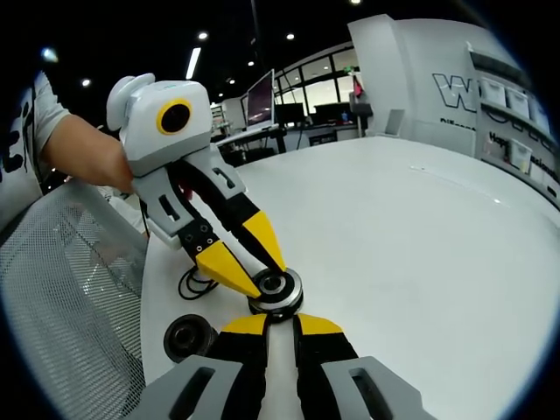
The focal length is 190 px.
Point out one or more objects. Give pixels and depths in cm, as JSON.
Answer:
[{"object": "metal wheel", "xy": [278, 291], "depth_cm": 12.3}]

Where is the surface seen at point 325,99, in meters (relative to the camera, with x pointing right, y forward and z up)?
(0.847, 2.977, 2.437)

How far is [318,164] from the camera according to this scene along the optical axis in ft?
1.551

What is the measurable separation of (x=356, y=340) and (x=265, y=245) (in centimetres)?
9.4

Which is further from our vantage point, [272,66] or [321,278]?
[272,66]

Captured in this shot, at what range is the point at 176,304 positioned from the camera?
145 millimetres

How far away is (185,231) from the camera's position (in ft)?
0.374

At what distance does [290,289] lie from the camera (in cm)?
12.4

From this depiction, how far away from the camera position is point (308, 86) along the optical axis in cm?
310.2

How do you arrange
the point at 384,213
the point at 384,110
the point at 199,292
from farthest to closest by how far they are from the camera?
the point at 384,110
the point at 384,213
the point at 199,292

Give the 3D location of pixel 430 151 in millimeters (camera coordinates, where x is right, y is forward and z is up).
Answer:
(611, 541, 296)

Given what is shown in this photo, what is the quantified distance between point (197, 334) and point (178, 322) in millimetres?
22

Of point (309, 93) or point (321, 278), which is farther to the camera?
point (309, 93)

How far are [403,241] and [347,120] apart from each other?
2513 mm

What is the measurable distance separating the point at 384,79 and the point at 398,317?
2543 mm

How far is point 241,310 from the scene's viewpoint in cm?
13.5

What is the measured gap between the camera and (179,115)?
0.317ft

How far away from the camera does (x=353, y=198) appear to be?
0.271m
